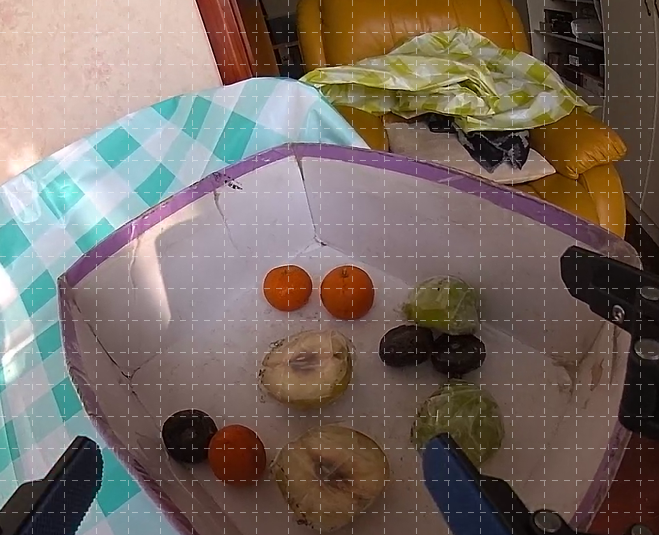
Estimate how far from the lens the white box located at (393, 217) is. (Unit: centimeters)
32.6 centimeters.
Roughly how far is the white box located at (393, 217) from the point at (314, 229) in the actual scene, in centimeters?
10.8 centimeters.
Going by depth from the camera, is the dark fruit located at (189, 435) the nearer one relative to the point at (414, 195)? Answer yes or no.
Yes.
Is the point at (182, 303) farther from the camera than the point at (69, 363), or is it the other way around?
The point at (182, 303).
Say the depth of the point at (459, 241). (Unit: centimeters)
28.8 centimeters.
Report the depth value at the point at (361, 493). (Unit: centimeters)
18.2 centimeters.
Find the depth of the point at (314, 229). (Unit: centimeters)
40.8 centimeters.
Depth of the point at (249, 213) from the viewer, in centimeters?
35.8 centimeters.
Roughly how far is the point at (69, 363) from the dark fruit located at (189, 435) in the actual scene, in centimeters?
9.9 centimeters.
